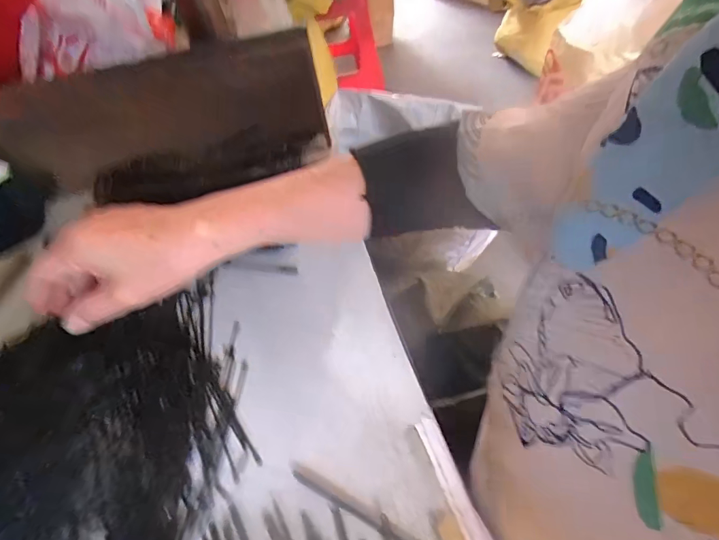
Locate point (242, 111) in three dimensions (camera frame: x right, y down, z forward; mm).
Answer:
(-138, -188, 480)

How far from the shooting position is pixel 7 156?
42.4 centimetres

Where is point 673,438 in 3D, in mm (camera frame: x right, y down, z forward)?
(138, 74, 175)

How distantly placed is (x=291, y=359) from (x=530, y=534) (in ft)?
0.619

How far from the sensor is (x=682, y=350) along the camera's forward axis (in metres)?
0.170

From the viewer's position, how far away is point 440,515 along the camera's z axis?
0.229 meters

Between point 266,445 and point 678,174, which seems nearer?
point 678,174

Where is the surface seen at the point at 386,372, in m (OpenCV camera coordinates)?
(0.020, 0.073, 0.289)

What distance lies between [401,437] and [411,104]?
21.49 inches

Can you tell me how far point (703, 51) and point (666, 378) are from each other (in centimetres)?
13.3

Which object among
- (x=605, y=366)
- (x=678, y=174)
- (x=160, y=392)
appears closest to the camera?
(x=678, y=174)

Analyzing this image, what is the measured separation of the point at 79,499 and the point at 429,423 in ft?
0.717

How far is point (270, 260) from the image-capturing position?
14.31 inches

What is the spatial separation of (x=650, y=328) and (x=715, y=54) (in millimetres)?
112

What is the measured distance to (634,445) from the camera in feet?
0.619

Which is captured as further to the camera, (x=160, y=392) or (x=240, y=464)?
(x=160, y=392)

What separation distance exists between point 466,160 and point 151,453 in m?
0.294

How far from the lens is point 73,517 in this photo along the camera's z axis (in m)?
0.248

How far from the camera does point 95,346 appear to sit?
0.309 meters

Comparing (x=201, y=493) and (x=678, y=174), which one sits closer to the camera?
(x=678, y=174)

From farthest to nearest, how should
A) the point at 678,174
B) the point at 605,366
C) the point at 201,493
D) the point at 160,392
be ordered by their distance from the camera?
the point at 160,392 → the point at 201,493 → the point at 605,366 → the point at 678,174

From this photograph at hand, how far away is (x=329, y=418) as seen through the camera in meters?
0.273

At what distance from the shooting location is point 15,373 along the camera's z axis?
304 millimetres
